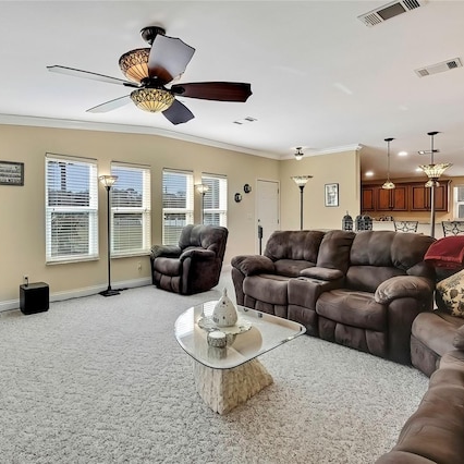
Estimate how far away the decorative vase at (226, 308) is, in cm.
252.3
